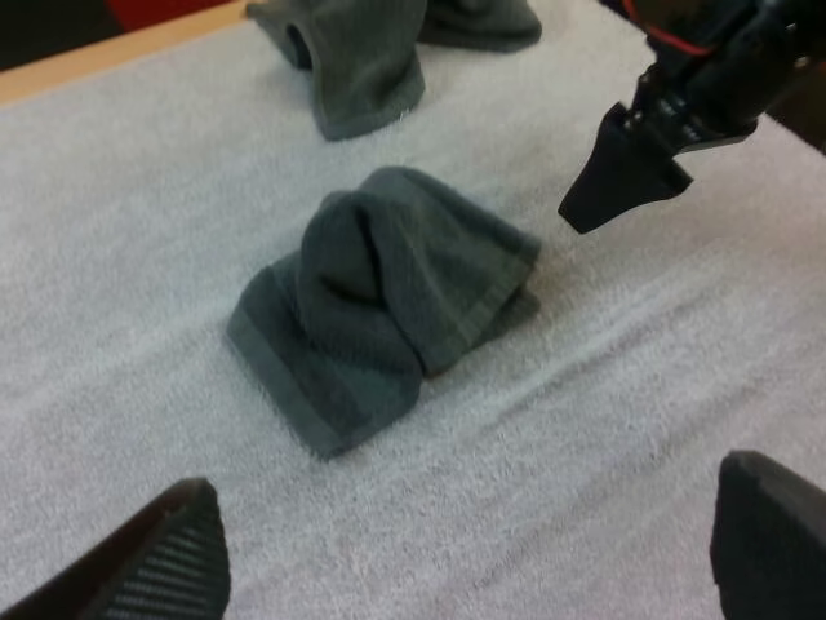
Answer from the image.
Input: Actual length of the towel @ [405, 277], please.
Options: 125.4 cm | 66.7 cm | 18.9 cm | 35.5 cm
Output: 18.9 cm
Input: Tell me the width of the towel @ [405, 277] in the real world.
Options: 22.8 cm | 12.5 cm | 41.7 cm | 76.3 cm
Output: 12.5 cm
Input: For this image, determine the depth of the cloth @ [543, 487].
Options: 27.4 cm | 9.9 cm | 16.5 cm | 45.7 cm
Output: 45.7 cm
